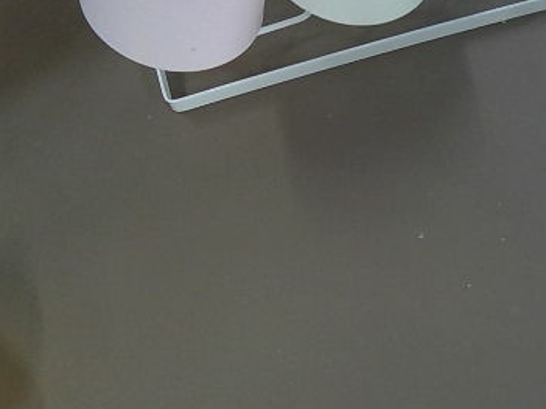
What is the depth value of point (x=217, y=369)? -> 361 mm
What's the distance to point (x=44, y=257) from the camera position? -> 385 mm
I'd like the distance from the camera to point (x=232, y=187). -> 381 mm
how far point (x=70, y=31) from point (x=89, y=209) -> 103 mm
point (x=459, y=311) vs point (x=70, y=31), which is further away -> point (x=70, y=31)
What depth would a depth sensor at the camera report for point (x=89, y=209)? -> 388 mm
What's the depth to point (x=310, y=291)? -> 363 mm
